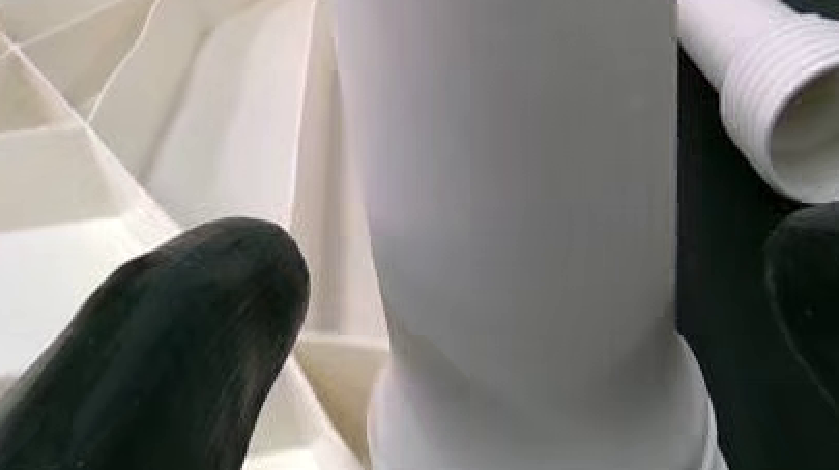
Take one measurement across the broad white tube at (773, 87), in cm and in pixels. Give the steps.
Physical size ≈ 4.3 cm
Edge pixels: (741, 150), (812, 15)
Size in pixels = √((812 - 741)² + (150 - 15)²) = 153 px
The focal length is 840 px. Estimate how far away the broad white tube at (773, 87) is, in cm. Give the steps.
Depth = focal length × physical size / size in pixels = 840 × 4.3 / 153 = 23.6 cm
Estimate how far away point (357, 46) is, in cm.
8.1
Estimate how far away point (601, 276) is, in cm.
8.7
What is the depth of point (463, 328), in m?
0.089
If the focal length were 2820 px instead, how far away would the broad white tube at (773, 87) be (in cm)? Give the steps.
Depth = focal length × physical size / size in pixels = 2820 × 4.3 / 153 = 79.3 cm
